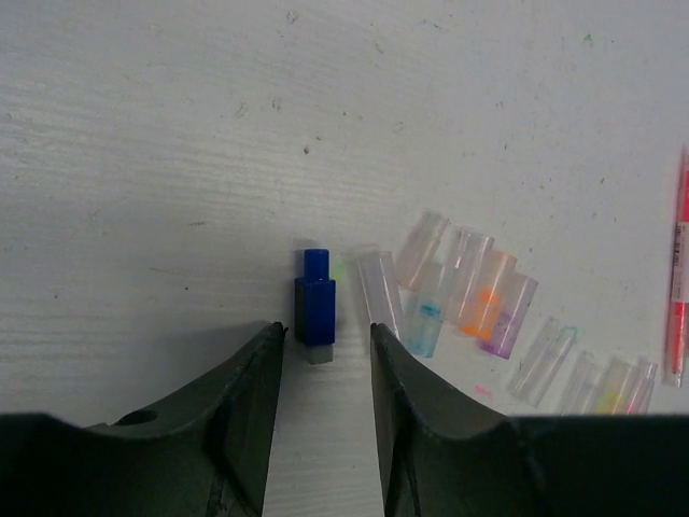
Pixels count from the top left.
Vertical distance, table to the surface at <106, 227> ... 0 millimetres.
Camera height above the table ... 146 millimetres.
